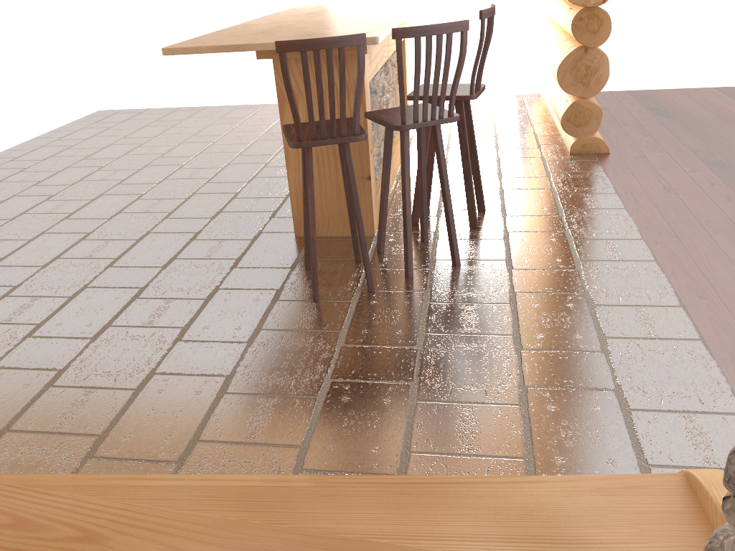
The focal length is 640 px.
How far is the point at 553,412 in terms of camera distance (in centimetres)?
246

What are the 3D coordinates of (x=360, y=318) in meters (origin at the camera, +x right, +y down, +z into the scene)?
(-0.03, 0.22, 3.21)

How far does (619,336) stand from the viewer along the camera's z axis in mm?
2900

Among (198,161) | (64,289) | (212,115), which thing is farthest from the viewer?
(212,115)

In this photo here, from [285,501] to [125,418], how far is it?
1044mm

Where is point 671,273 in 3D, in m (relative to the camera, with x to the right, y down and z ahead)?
(1.63, -0.01, 3.41)

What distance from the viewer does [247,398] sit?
8.77ft

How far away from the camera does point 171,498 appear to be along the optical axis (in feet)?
6.31

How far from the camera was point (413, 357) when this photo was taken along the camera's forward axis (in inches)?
113

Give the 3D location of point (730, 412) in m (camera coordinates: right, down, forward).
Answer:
(1.37, 0.51, 2.40)

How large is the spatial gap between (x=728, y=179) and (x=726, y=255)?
4.61 ft

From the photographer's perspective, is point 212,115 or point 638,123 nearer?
point 638,123

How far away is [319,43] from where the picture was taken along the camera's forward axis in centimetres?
279

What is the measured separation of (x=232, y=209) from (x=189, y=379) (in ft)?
7.17

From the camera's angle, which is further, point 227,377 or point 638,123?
point 638,123

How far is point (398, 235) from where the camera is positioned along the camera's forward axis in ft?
13.5

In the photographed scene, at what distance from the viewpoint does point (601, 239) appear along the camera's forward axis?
3.85 metres

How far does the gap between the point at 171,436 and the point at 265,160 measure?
3849mm

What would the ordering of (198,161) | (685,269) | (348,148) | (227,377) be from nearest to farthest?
(227,377)
(348,148)
(685,269)
(198,161)

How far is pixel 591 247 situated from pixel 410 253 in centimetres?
111

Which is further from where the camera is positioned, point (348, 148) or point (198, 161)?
point (198, 161)

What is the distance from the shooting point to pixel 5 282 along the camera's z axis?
3881mm

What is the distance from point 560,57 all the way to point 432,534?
457cm
